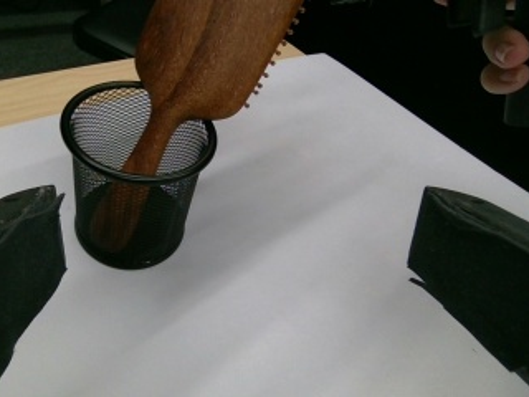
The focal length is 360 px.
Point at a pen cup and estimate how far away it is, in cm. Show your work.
Location: (106, 111)
Edge pixels: (73, 155), (191, 198)
Span in pixels = √((191 − 73)² + (198 − 155)²) = 126 px
Actual span ≈ 7.4 cm
Distance from the camera = focal length × actual span ÷ span in pixels = 360 × 7.4 ÷ 126 = 21.1 cm
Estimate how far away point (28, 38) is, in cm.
155.0
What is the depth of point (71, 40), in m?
1.618
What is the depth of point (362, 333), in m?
0.266
